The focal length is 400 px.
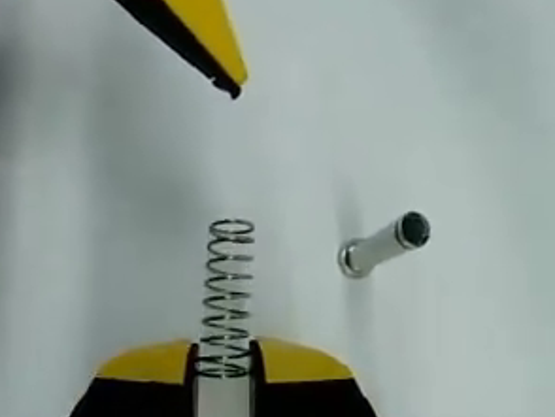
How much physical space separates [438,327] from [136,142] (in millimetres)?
165

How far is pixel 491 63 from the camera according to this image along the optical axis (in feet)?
0.739

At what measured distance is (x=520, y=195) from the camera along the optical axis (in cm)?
19.9

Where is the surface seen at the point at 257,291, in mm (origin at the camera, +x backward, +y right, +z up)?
(-164, -8, -35)

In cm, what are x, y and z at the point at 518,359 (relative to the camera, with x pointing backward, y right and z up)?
(-17.2, 12.8, -8.0)

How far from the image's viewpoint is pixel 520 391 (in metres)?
0.167

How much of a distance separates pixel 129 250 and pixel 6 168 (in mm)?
76

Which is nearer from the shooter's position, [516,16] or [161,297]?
[161,297]

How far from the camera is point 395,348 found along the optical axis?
0.166 metres

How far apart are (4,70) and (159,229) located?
13.1cm

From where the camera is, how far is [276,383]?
0.087 metres

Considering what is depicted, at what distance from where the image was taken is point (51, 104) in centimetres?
17.3

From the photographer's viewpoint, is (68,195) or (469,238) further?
(469,238)

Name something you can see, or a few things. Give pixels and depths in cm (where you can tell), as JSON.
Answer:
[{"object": "pin", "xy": [384, 246], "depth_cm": 13.0}, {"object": "spring", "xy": [231, 282]}]

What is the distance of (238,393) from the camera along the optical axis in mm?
151

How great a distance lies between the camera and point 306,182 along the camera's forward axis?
0.181 meters

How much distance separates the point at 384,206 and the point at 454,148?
5.7 cm

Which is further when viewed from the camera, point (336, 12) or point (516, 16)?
point (516, 16)
